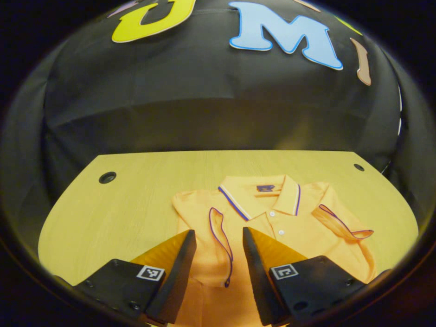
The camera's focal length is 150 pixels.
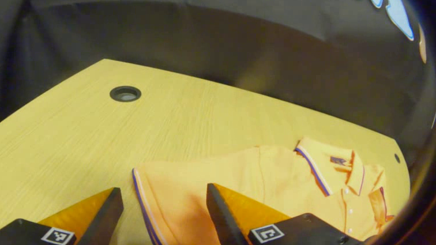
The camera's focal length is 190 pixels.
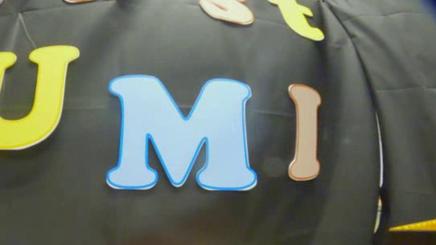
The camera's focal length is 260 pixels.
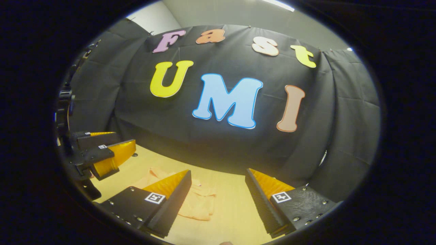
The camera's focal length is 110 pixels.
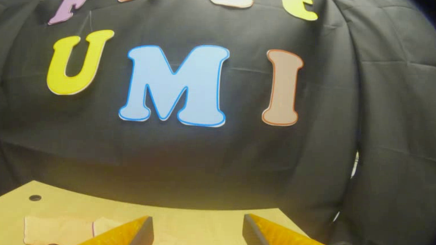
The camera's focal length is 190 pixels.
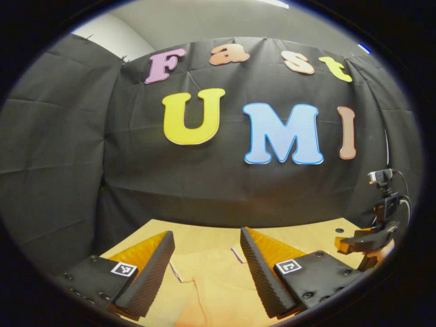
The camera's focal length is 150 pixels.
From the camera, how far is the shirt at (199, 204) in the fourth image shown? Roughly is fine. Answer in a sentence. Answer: The camera is 32 centimetres from the shirt at (199, 204) in the fourth image shown.
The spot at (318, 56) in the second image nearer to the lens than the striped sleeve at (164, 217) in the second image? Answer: Nope
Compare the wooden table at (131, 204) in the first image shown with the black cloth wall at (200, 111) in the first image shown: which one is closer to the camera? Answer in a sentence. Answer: The wooden table is nearer the lens.
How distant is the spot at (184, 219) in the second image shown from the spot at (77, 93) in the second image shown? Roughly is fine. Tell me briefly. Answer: Looks like 28 centimetres.
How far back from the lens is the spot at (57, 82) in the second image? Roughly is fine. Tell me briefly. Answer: Depth: 44 centimetres.
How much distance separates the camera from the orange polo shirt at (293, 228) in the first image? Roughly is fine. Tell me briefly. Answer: About 21 centimetres.
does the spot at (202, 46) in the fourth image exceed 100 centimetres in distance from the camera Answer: Nope
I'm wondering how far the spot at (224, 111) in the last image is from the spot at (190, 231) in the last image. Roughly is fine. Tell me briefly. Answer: Looks like 71 centimetres.
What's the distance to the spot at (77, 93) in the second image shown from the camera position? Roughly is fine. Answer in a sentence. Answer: I'd say 24 centimetres.
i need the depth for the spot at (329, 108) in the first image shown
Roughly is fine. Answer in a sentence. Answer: It's 39 centimetres away.
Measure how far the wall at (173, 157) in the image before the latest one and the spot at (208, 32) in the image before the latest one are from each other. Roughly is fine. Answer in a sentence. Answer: I get 52 centimetres.
